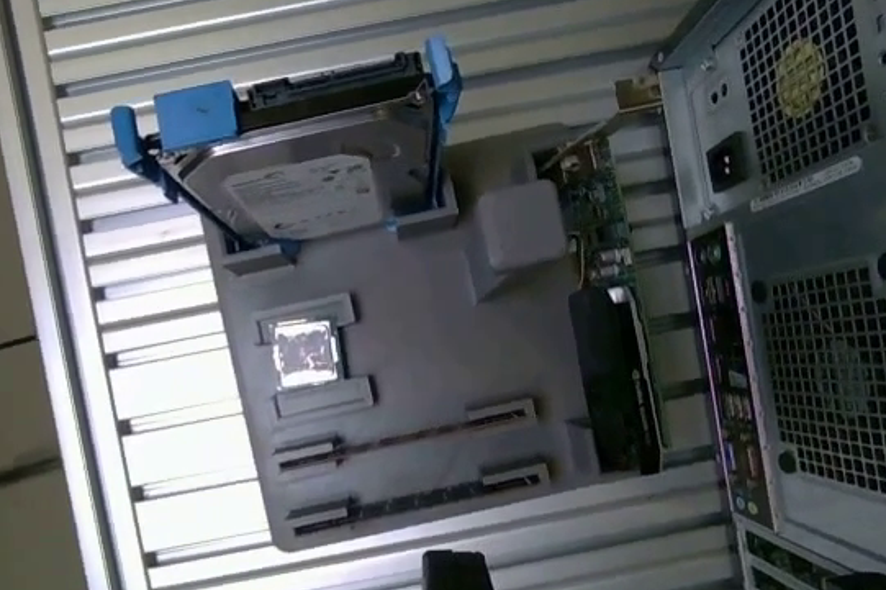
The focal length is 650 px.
What is the distance between the card at <613, 376> and the slatted metal table at <143, 464>, measured point to point?
1) 26.7 centimetres 2) 51.6 centimetres 3) 99.6 centimetres 4) 13.8 centimetres
-> 1) 26.7 centimetres
Estimate the distance that separates the silver hard drive at <300, 184> and the blue bracket at <192, 112>.
1) 6.3 centimetres 2) 4.1 centimetres
-> 1) 6.3 centimetres
Compare the slatted metal table at <143, 464> with the computer case at <816, 167>: which one is closer to the camera?
1) the computer case 2) the slatted metal table
-> 1) the computer case
What's the depth to the card at <613, 376>?
1) 30.9 centimetres 2) 47.0 centimetres
-> 1) 30.9 centimetres
Who's farther from the camera here, the blue bracket at <192, 112> or the small square chip at <303, 351>?
1) the small square chip 2) the blue bracket
-> 1) the small square chip
Could you tell me the width of the blue bracket at <192, 112>?
1) 2.6 centimetres 2) 4.9 centimetres 3) 1.4 centimetres
-> 1) 2.6 centimetres
